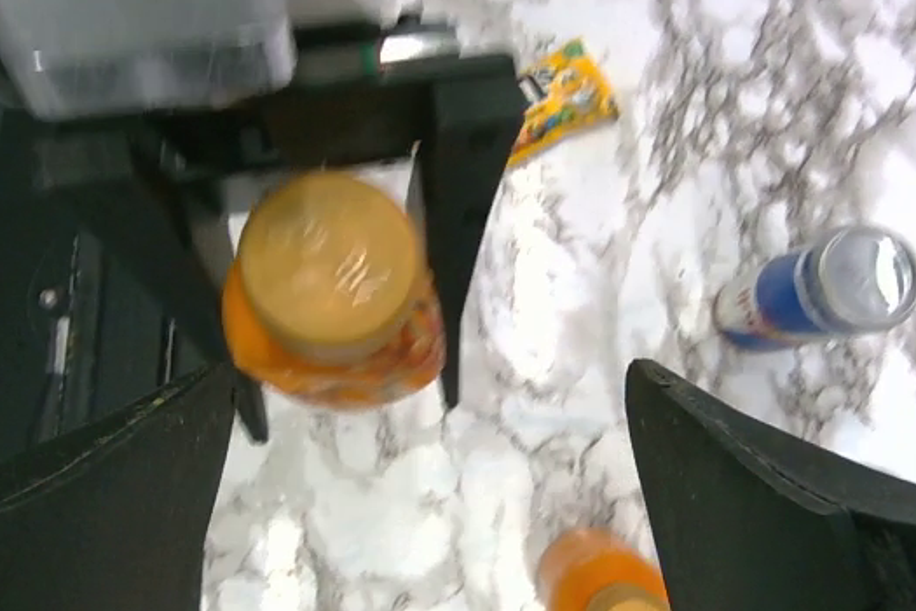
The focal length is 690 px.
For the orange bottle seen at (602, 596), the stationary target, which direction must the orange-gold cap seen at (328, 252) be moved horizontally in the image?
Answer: right
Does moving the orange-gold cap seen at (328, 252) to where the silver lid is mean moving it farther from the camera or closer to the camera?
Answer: farther
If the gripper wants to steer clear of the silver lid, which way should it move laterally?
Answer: left
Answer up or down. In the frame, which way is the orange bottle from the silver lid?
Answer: down
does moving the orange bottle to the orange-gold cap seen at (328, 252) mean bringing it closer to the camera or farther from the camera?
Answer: closer
